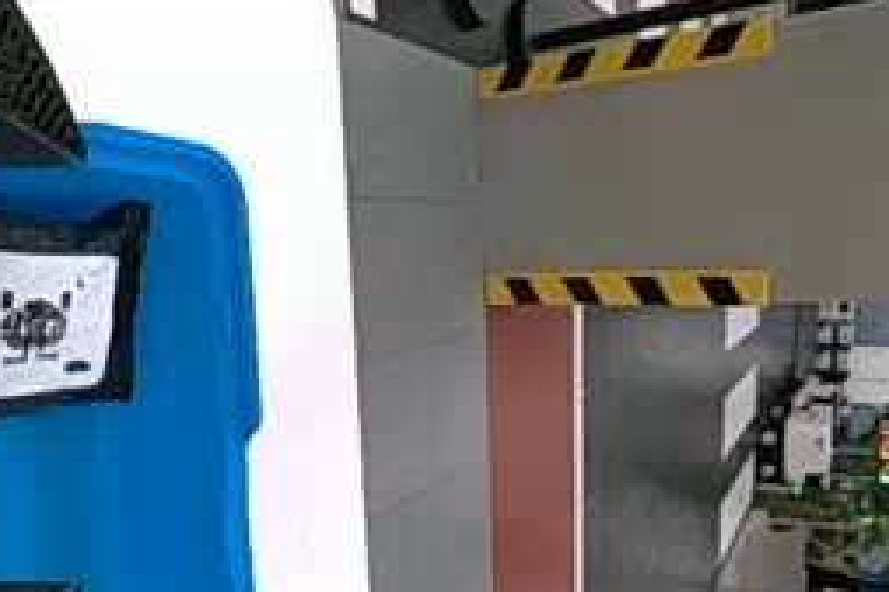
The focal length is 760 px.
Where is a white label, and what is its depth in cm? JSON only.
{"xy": [26, 303], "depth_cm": 27.3}
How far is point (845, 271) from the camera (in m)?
1.840
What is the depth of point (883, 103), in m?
1.751
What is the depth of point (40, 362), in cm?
28.6
